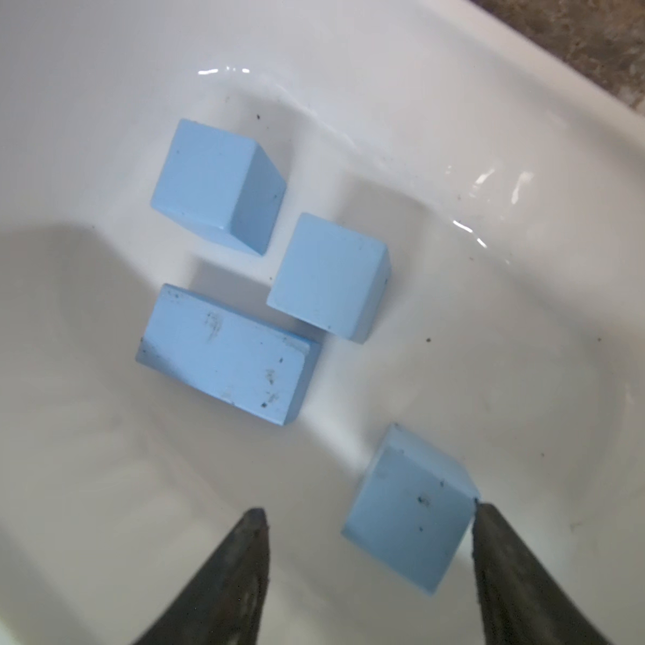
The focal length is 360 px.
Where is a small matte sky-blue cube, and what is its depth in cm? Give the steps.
Location: (412, 511)
Edges: (362, 482), (463, 535)
Size in the image = √((463 - 362)² + (535 - 482)²) = 114 px
True size ≈ 3.1 cm
Depth = focal length × true size / size in the image = 360 × 3.1 / 114 = 9.8 cm
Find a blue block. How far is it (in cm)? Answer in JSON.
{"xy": [244, 361], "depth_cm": 12.8}
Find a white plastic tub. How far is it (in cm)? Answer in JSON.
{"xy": [57, 480], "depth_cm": 10.3}
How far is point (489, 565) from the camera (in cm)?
8.1
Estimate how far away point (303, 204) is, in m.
0.146
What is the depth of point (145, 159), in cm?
15.6
